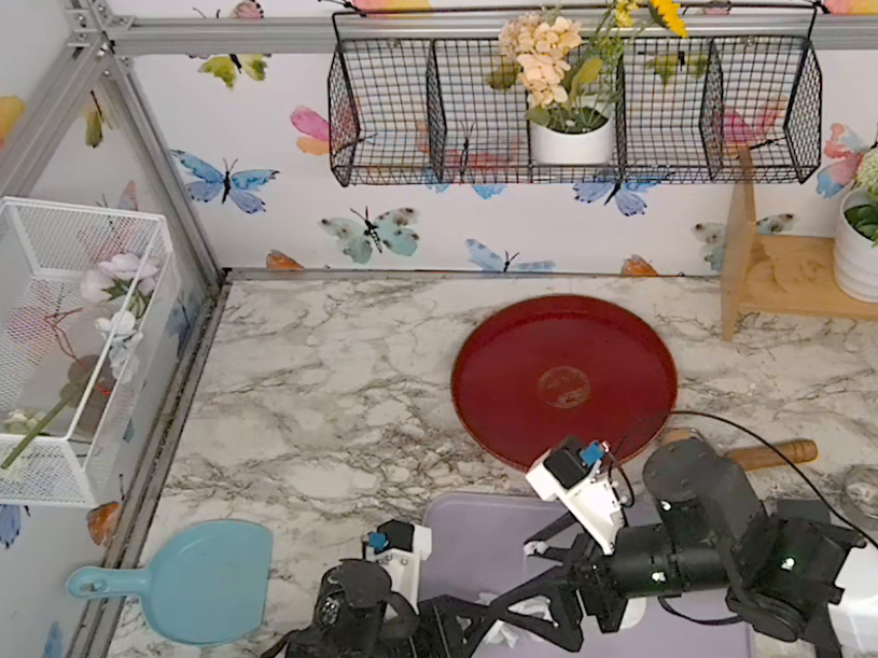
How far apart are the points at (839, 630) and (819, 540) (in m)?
0.06
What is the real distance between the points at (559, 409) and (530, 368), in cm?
7.5
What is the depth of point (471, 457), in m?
1.03
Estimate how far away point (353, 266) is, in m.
1.27
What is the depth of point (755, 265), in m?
1.15
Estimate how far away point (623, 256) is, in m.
1.25
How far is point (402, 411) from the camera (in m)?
1.08
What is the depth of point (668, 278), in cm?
124.6
